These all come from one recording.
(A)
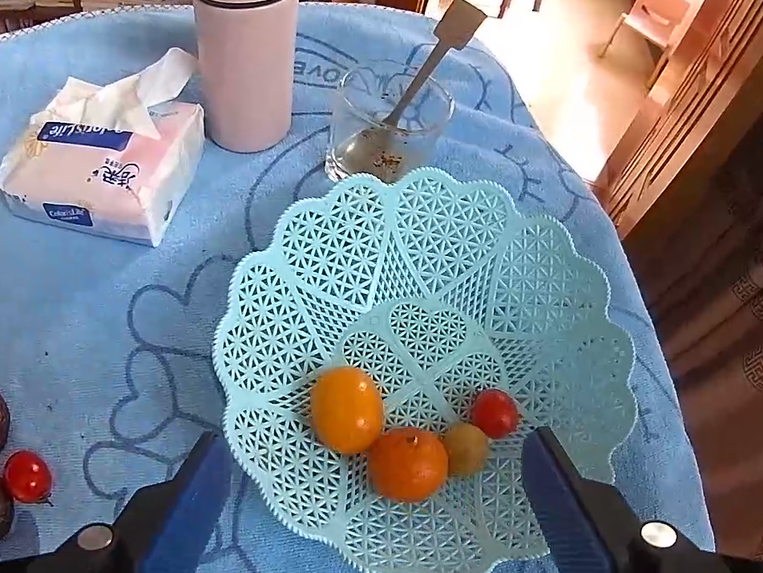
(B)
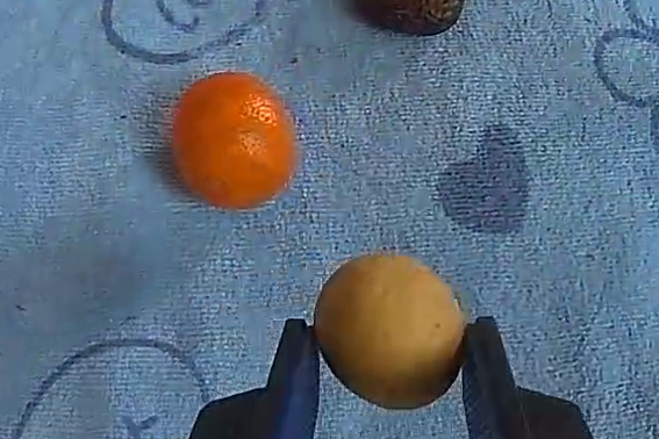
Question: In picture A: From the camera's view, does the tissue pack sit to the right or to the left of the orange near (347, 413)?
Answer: left

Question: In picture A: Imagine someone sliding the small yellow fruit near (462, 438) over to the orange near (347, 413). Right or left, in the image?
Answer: left

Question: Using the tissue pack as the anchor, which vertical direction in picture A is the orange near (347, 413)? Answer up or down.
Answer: down

